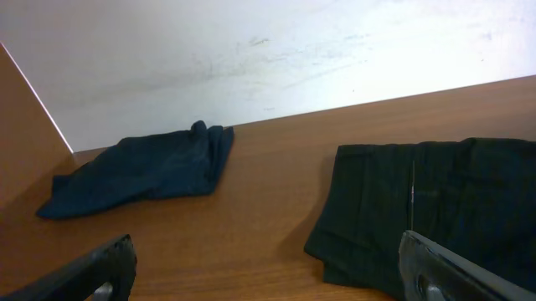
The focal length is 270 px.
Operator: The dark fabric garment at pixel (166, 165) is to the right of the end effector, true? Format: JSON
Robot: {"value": false}
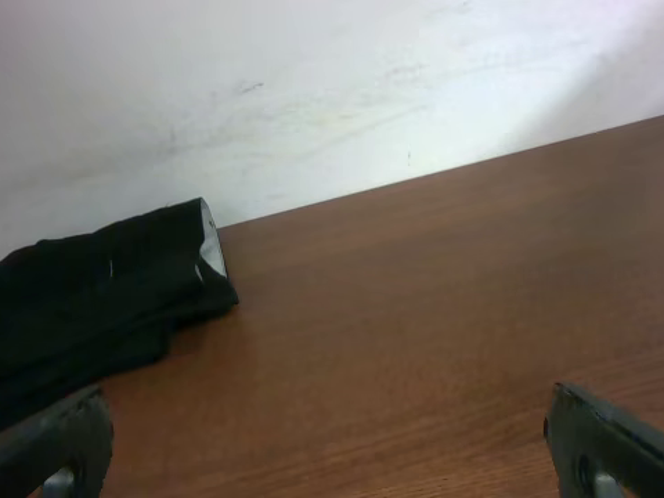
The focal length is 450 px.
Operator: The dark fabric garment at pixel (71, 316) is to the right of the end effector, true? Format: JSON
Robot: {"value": false}
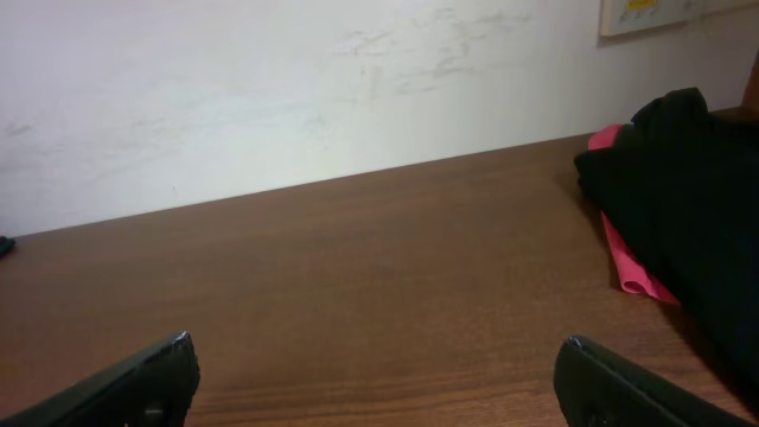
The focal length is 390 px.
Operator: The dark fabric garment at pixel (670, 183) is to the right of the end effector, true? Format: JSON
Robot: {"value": true}
